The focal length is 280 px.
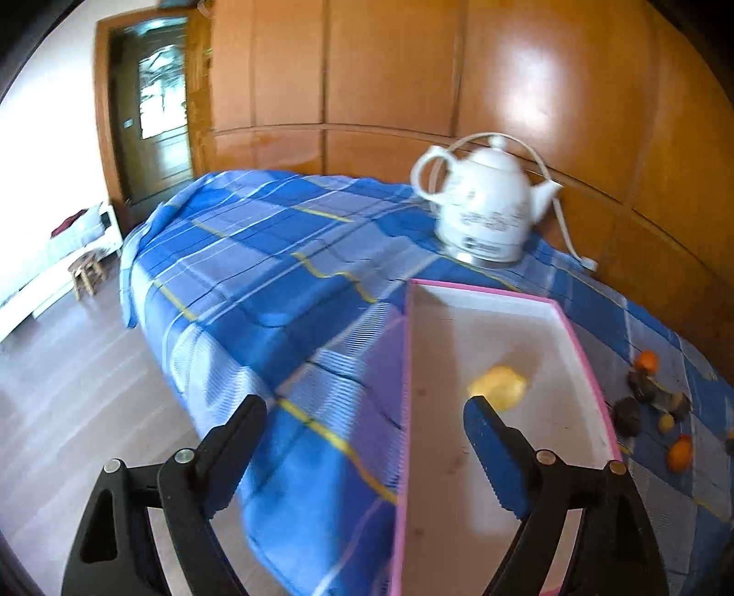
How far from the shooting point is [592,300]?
353 millimetres

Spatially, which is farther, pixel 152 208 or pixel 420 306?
pixel 152 208

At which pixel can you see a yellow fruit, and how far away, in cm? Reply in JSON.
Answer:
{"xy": [497, 385], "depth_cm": 20.4}

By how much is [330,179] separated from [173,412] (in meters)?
0.87

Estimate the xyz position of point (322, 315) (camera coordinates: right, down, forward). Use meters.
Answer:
(-0.042, -0.004, 0.279)

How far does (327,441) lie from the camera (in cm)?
19.1

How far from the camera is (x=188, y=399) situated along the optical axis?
26.0 cm

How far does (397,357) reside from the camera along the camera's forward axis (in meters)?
0.24

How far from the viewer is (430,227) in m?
0.47

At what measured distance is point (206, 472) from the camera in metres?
0.06

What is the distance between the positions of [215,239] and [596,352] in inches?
24.25

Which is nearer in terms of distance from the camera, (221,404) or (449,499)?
(449,499)

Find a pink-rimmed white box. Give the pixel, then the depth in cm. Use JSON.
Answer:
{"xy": [458, 458], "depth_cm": 18.3}

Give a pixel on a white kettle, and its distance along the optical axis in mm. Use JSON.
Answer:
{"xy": [482, 211], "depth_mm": 345}

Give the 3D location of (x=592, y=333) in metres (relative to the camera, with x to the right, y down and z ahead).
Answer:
(0.312, 0.018, 0.294)

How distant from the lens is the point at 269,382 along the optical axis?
0.722 ft

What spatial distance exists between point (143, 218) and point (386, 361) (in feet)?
13.59

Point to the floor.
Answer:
(69, 390)

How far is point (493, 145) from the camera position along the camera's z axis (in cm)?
32.5

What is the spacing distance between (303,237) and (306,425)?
0.32 m

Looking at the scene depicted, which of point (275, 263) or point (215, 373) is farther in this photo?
point (275, 263)
